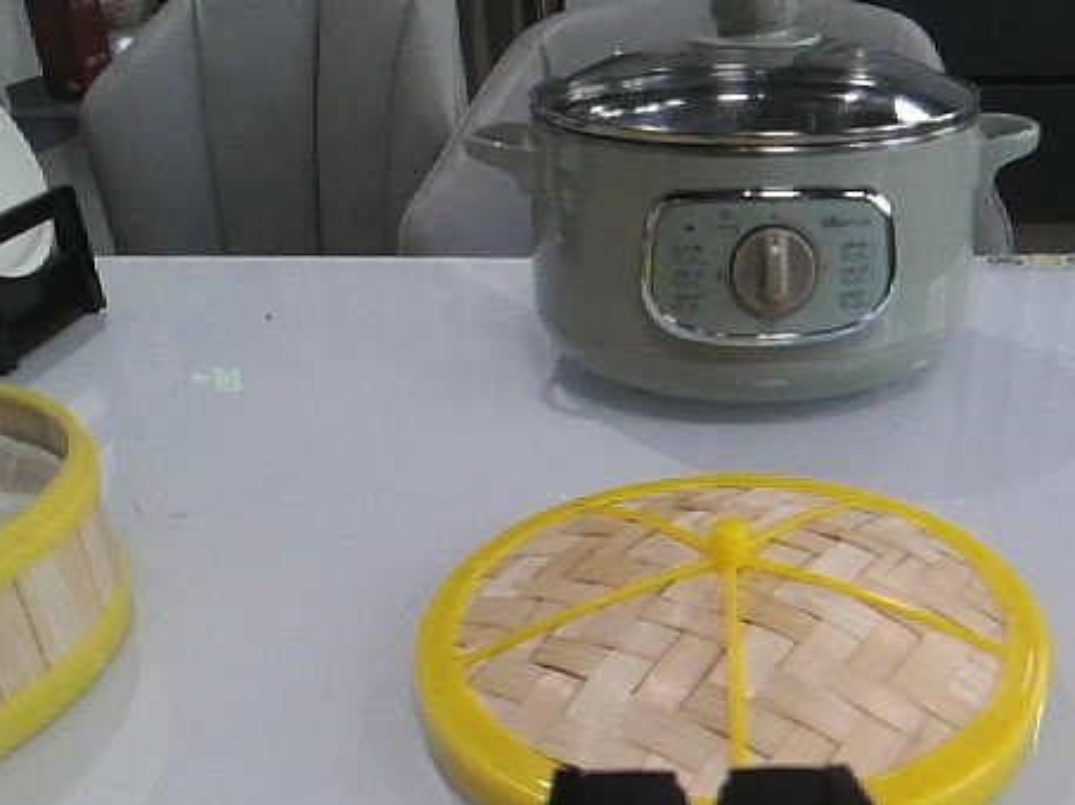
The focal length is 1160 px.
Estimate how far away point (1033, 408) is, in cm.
62.3
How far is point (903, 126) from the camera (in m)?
0.547
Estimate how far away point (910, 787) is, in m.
0.340
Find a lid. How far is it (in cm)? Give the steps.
Pixel: (628, 100)
Edges: (531, 99), (974, 91)
Size in pixels = sqrt((974 - 531)**2 + (99 - 91)**2) = 443 px
Real size ~ 22.9 cm
Distance from the camera = focal length * real size / size in pixels = 1160 * 22.9 / 443 = 60.0 cm
